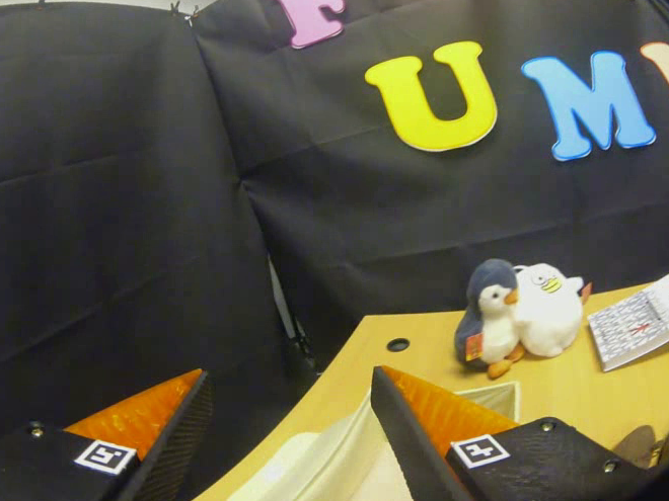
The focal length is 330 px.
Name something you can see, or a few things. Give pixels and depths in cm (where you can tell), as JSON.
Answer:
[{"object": "storage box", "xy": [331, 485], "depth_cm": 29.1}, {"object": "wooden table", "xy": [574, 394]}]

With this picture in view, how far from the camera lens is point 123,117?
0.662m

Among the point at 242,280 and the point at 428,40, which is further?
the point at 242,280

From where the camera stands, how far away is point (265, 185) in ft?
3.336

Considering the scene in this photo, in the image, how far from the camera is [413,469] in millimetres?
83

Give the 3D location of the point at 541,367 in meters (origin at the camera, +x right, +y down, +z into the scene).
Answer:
(0.400, 0.251, 0.502)

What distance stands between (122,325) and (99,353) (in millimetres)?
100

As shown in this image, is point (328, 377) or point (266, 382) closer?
point (328, 377)

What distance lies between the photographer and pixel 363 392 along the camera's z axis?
63.0 cm

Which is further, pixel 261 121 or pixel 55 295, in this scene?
pixel 261 121

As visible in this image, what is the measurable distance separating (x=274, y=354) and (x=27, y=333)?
77.7 centimetres

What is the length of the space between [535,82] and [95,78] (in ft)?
3.707

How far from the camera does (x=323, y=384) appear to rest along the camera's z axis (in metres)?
0.694

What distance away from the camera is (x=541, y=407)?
1.354 feet

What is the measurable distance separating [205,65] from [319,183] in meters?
0.628

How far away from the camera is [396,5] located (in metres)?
0.663

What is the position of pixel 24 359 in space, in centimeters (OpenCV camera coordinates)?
(-63.7, 27.7, 43.1)

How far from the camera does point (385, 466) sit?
0.378m
